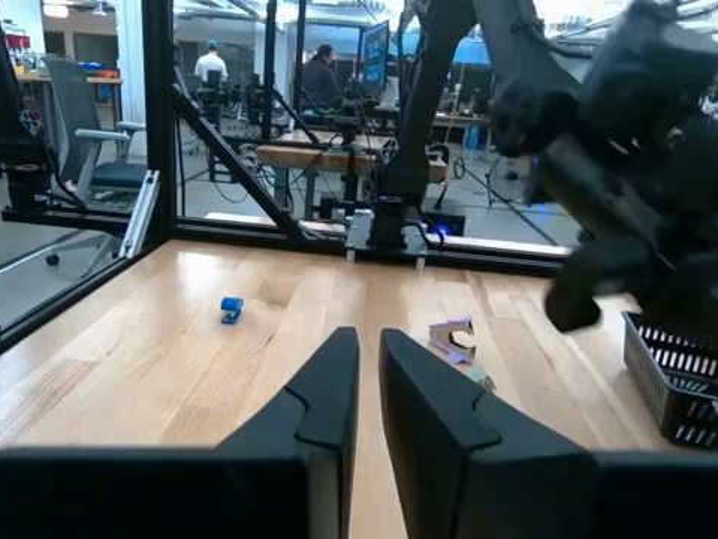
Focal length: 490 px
Given point (697,147) and point (84,41), the farther one from the lens is point (84,41).
As far as I can tell, point (379,273) is 0.718 m from the camera.
Comparing point (12,249) and point (436,360), the more distant object is point (12,249).
